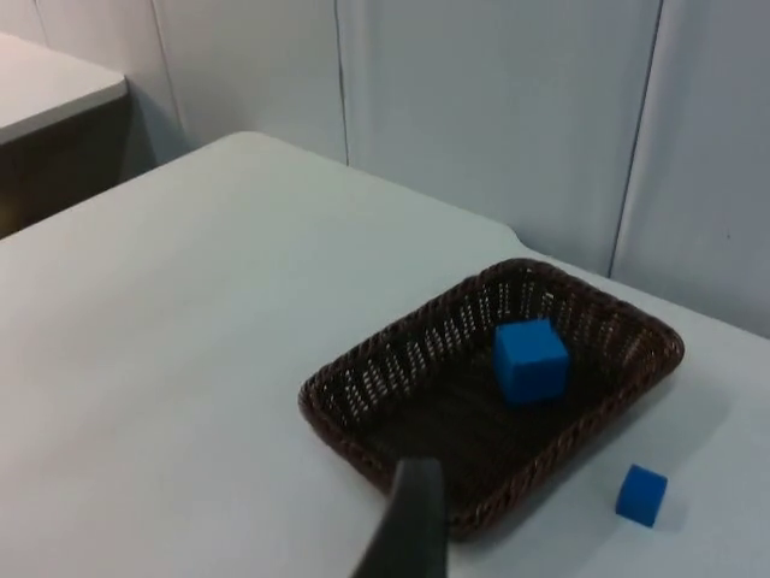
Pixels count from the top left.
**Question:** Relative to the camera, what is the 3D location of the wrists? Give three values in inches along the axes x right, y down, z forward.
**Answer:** (0.1, 1.1, 3.5)

